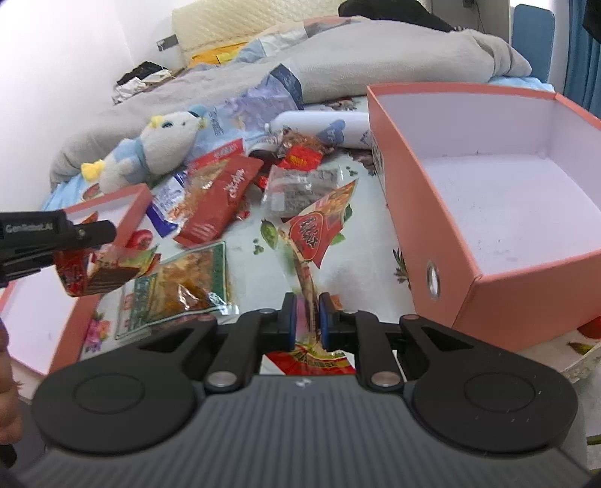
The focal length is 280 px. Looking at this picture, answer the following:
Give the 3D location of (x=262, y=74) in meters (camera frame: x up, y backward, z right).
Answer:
(0.385, -0.600, -0.105)

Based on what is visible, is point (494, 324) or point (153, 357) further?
point (494, 324)

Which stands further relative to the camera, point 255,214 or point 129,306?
point 255,214

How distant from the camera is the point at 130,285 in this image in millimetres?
288

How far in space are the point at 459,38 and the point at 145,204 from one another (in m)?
0.943

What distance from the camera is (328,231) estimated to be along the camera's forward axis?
0.160 metres

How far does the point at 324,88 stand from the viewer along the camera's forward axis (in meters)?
0.575

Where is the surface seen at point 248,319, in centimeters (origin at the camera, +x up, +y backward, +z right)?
(-2.9, -8.9, -1.9)

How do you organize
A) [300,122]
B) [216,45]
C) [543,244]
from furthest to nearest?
[216,45]
[300,122]
[543,244]

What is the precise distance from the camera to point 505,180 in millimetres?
312

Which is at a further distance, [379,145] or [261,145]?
[261,145]

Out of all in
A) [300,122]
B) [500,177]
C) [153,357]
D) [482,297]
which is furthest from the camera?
[300,122]

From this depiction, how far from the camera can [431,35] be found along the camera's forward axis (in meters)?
0.669

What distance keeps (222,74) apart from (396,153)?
2.452 ft

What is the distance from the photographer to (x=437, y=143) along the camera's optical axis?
0.358 m

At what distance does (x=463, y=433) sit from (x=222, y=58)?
1757 millimetres

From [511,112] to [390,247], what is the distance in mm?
299

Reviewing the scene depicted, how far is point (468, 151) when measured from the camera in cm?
36.1

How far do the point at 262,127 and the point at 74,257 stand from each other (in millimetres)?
407

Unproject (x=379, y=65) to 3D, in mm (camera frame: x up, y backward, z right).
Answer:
(396, -563, 176)

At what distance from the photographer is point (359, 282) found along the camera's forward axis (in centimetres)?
24.9

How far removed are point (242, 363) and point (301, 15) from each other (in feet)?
6.624

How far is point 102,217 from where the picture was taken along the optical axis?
0.421 m
